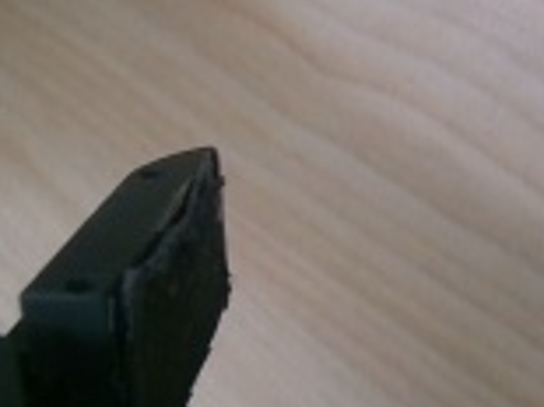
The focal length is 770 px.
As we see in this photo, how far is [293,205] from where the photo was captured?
19.8 cm

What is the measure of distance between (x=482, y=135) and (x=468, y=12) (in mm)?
34

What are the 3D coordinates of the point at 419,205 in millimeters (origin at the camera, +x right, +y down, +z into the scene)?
(37, 0, 189)

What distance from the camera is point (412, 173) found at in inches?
7.52

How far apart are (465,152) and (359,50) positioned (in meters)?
0.040

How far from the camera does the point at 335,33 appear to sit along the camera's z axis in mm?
204

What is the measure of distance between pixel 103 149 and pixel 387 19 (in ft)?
0.276

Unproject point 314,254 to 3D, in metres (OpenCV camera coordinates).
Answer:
(0.011, 0.012, 0.194)

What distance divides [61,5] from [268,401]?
0.413 feet

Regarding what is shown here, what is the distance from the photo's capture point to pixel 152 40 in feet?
0.714

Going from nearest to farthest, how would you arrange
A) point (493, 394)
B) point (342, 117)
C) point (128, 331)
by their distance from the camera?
point (128, 331), point (493, 394), point (342, 117)

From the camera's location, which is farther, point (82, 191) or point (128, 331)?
point (82, 191)

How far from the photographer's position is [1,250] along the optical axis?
0.710 feet

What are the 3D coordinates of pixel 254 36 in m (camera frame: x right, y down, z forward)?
(-0.004, -0.046, 0.210)

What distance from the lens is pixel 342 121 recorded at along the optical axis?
0.199 metres

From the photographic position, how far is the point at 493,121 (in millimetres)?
188

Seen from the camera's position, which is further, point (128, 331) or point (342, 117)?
point (342, 117)

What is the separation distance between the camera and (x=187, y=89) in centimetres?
21.2

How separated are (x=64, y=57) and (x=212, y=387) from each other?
10.0 cm

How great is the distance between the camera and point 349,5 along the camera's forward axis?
20.5 cm

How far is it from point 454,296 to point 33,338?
129mm

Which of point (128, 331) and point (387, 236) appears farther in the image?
point (387, 236)

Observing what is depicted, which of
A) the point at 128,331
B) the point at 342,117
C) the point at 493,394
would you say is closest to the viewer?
the point at 128,331
